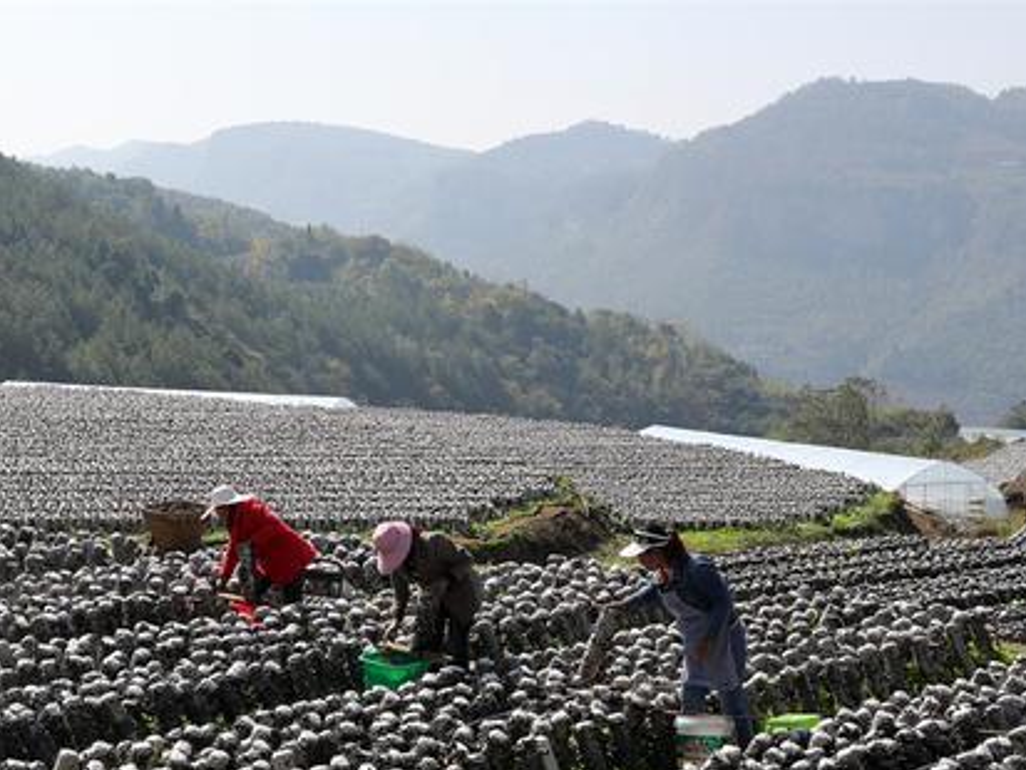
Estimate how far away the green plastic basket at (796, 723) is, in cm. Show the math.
Opposite edges: (764, 725), (821, 721)
Physical span ≈ 39.2 cm
Span in pixels = sqrt((821 - 764)^2 + (725 - 721)^2) = 57 px
Focal length ≈ 1840 px
Depth = focal length * physical span / span in pixels = 1840 * 39.2 / 57 = 1265.4 cm
